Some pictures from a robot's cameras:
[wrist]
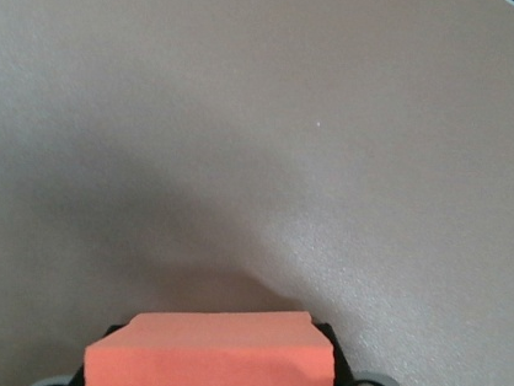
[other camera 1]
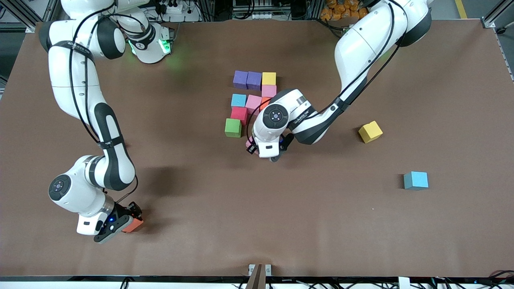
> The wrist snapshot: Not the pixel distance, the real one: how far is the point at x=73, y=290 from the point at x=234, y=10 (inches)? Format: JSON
{"estimate_in": 4.9}
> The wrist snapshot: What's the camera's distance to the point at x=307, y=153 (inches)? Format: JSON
{"estimate_in": 7.3}
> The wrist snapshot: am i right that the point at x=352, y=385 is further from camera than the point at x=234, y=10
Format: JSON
{"estimate": false}
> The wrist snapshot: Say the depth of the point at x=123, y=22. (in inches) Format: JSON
{"estimate_in": 7.4}
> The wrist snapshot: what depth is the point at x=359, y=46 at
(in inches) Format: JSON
{"estimate_in": 7.5}
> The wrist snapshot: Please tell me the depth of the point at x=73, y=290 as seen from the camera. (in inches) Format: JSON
{"estimate_in": 6.9}
